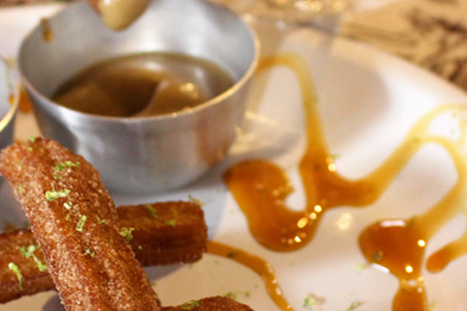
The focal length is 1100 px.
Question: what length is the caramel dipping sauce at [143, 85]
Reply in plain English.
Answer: The longest side of the caramel dipping sauce at [143, 85] is approximately 0.052 meters.

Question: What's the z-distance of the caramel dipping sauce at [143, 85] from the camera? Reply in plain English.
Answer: Measured from the camera, the caramel dipping sauce at [143, 85] is 0.321 meters away.

